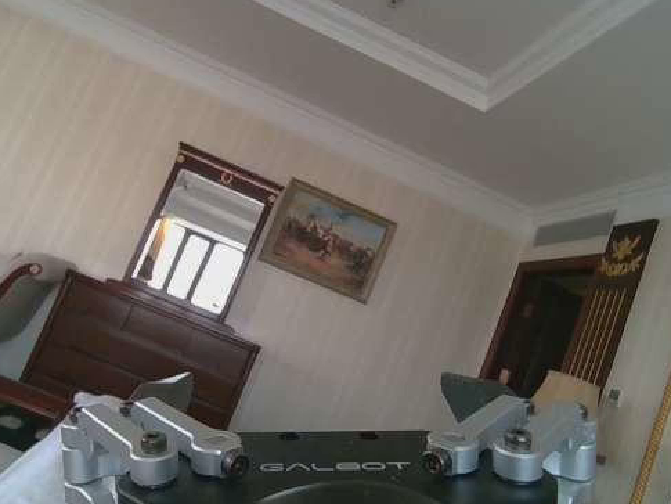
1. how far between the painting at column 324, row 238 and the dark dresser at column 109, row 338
Roughly 1.55 metres.
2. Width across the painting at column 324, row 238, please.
Roughly 0.79 metres.
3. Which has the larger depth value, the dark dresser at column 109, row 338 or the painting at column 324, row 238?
The painting.
